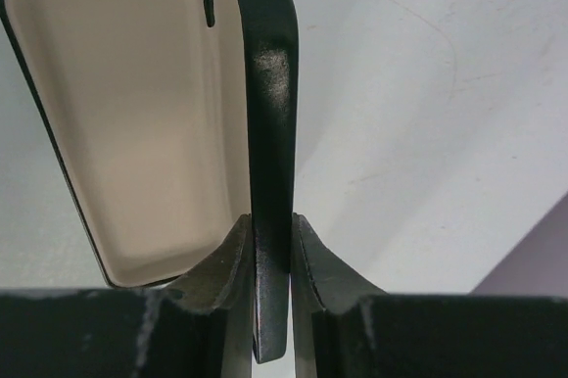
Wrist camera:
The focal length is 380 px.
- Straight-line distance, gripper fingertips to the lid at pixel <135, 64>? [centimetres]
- 9 cm.
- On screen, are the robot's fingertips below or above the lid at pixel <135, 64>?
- Below.
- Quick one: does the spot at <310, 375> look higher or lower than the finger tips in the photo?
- Lower.
